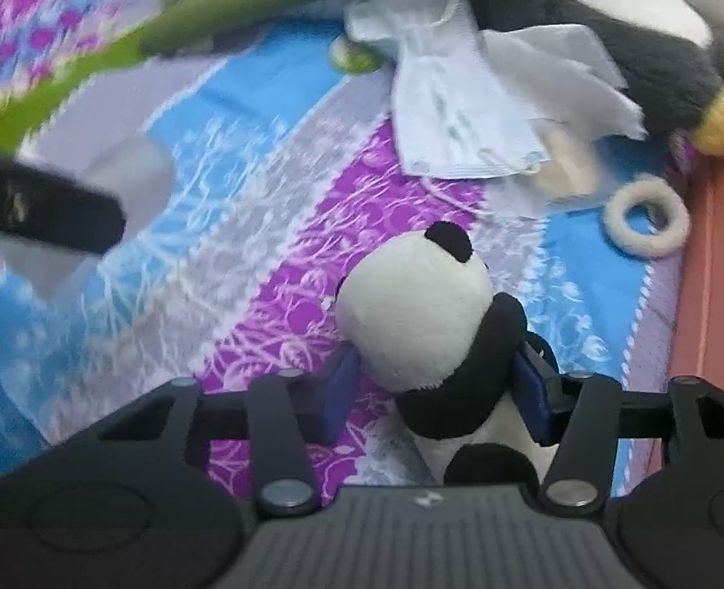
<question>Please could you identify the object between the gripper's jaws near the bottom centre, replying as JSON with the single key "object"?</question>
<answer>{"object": "panda plush toy"}</answer>
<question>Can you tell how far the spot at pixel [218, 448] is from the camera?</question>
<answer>Around 18.0 centimetres</answer>
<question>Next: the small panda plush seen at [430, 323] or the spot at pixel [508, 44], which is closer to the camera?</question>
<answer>The small panda plush seen at [430, 323]</answer>
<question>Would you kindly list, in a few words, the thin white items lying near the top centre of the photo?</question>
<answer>Face mask, tissue-like white sheet</answer>
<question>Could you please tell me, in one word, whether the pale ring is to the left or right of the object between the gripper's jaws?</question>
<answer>Right</answer>
